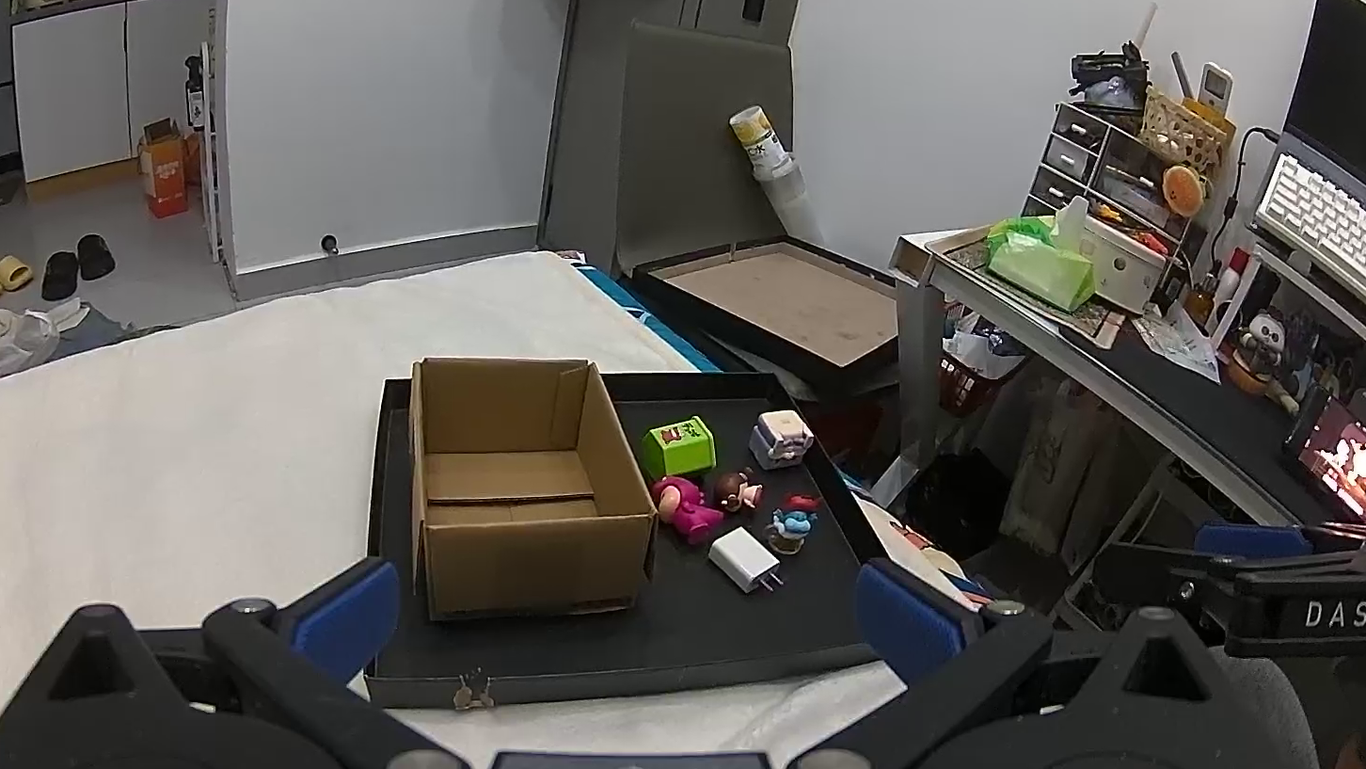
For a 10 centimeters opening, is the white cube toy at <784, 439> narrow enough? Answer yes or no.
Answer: Yes
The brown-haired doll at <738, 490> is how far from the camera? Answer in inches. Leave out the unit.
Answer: 24.2
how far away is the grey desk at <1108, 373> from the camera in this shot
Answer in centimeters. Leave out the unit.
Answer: 50.0
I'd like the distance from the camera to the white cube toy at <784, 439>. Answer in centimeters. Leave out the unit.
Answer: 65.8
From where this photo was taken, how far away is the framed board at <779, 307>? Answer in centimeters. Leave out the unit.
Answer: 103.7
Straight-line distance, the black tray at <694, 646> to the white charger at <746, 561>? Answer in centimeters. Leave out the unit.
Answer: 8.6
